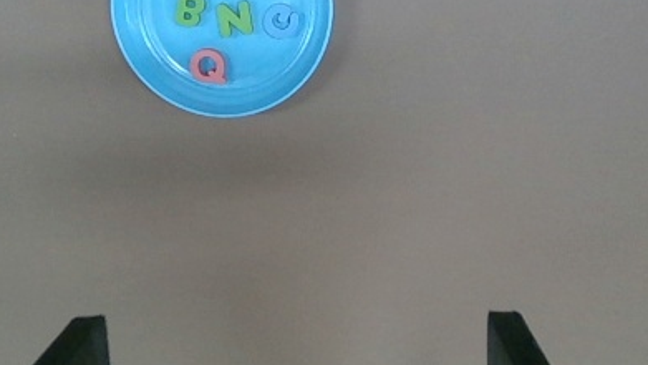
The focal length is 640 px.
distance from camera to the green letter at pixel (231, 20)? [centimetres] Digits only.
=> 58.7
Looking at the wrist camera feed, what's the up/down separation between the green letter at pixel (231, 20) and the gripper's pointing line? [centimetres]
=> 7.4 up
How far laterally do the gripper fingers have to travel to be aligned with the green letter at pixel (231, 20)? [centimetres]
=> 8.5 to the left
